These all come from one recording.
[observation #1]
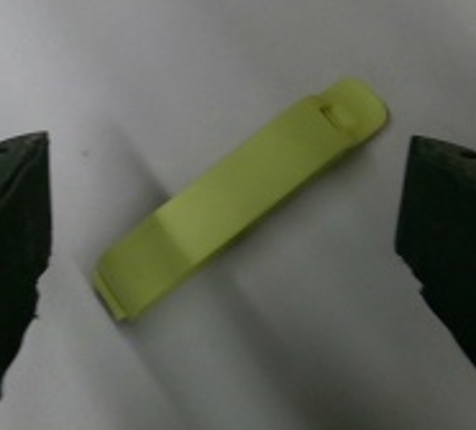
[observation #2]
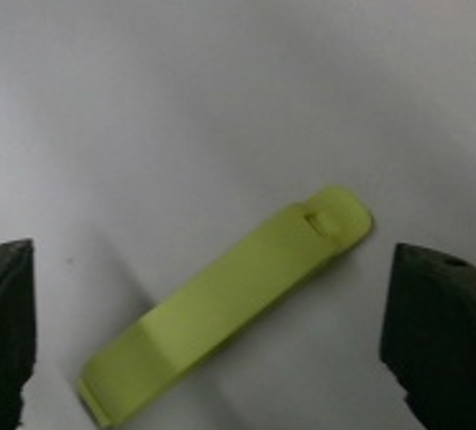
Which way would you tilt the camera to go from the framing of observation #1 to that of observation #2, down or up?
up
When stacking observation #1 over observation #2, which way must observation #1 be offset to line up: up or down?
down
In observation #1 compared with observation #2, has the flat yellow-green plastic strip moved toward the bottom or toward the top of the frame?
toward the top
